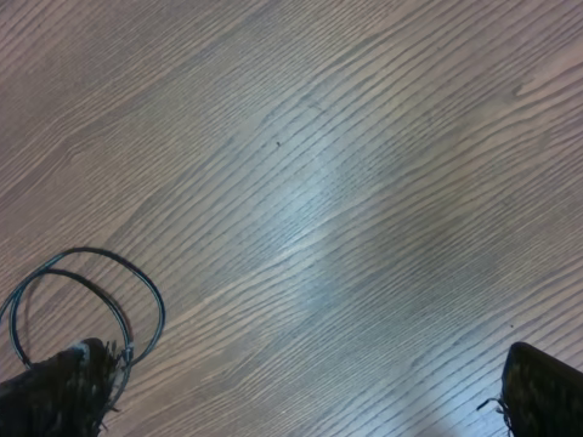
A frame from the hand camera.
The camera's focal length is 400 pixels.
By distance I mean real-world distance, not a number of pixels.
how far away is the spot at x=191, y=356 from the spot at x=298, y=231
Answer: 17.5 cm.
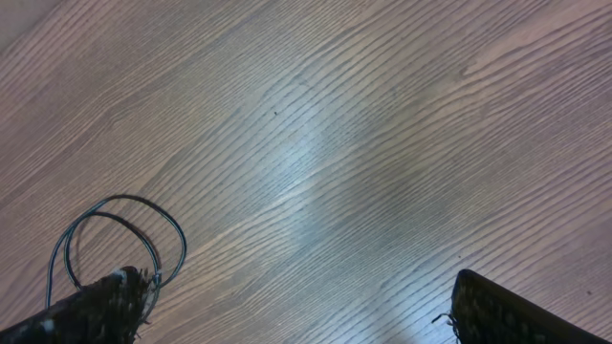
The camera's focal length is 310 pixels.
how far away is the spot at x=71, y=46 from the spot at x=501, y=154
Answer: 57.0 cm.
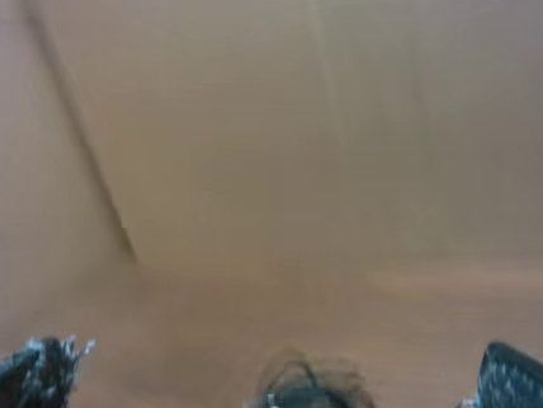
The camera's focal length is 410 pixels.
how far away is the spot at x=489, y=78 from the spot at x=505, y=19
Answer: 7.1 cm.
